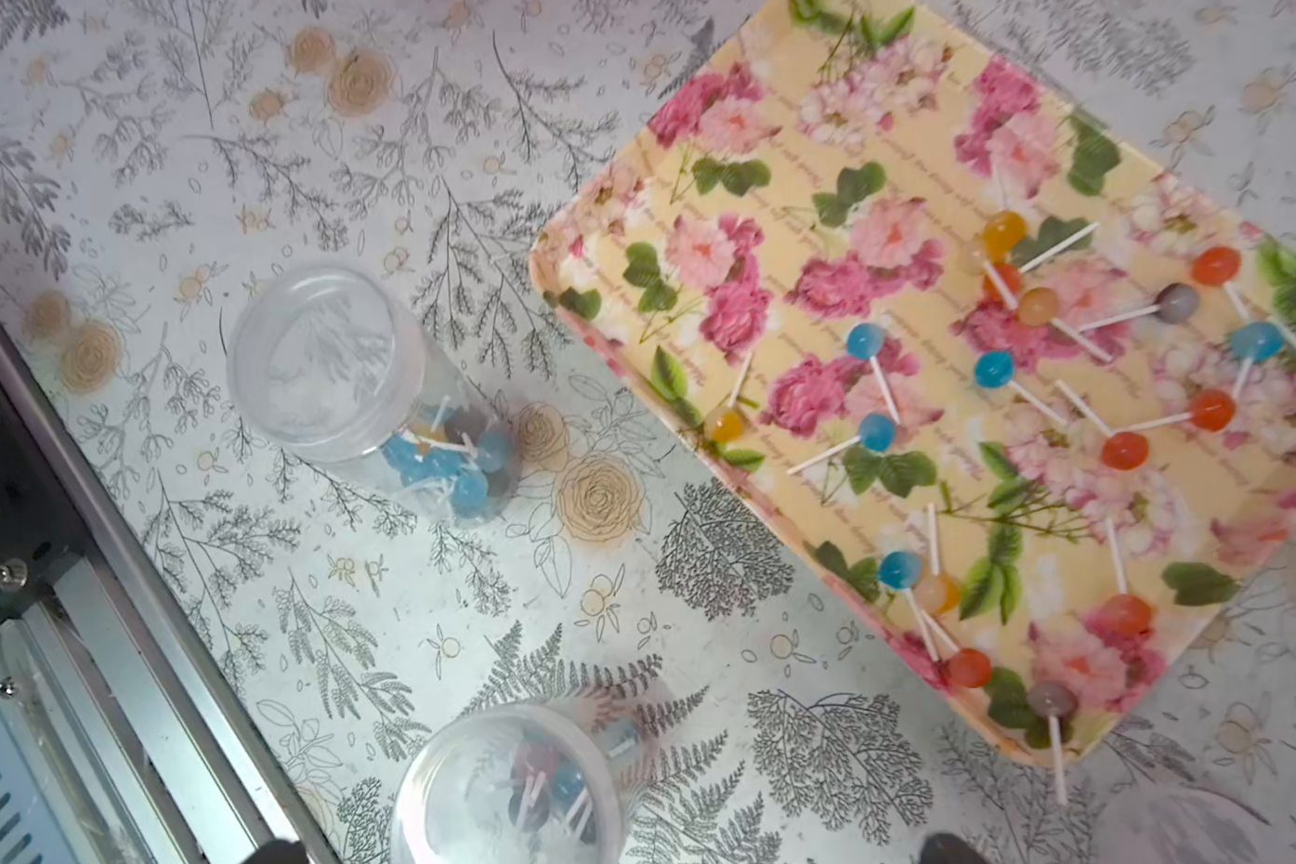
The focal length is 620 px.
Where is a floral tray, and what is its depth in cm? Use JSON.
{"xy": [794, 207], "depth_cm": 29.1}
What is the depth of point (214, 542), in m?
0.308
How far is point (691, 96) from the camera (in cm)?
29.9
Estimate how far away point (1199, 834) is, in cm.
22.8
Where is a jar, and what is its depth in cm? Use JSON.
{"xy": [342, 382], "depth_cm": 17.8}
